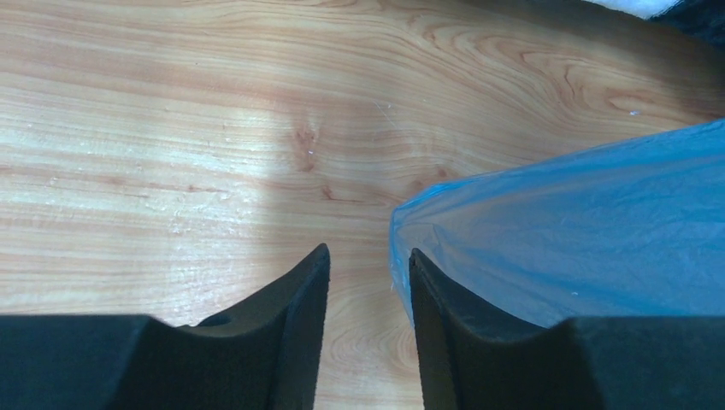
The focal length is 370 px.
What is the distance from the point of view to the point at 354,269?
22.9 centimetres

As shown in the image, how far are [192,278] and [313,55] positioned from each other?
0.489ft

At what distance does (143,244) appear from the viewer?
0.649ft

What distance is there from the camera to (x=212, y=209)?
0.682ft

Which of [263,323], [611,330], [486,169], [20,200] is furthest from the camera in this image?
[486,169]

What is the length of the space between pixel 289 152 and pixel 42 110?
0.126m

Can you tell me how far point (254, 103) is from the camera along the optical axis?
21.6cm

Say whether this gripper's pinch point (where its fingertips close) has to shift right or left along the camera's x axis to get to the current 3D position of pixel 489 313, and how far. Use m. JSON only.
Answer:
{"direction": "right", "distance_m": 0.028}

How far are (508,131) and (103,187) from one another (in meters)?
0.253

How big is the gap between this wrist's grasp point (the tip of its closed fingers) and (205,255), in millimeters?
108

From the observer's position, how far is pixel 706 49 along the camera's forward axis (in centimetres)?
31.9

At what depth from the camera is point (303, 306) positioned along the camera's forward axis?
0.093 meters

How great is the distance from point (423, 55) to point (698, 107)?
257 millimetres

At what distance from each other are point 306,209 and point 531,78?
0.622 ft

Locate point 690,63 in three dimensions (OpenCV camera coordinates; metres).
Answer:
(0.275, -0.124, 0.313)

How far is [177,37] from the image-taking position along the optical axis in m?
0.205

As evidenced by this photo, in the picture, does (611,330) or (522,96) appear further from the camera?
(522,96)

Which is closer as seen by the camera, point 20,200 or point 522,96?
point 20,200

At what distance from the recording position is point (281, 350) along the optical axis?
0.236 feet

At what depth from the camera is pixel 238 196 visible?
0.695ft

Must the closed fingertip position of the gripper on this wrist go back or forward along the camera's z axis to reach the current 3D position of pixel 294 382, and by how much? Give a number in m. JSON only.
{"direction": "back", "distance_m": 0.066}

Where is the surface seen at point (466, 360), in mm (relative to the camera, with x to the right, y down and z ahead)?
(16, 24, 59)

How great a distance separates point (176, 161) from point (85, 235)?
0.059 meters

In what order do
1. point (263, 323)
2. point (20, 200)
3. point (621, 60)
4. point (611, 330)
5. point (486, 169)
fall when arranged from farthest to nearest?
point (621, 60), point (486, 169), point (20, 200), point (263, 323), point (611, 330)

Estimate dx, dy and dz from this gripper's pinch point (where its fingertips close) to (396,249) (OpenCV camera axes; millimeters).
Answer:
(18, 8, 87)

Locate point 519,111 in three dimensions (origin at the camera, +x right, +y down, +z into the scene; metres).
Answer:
(0.108, -0.070, 0.265)

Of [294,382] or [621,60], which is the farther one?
[621,60]
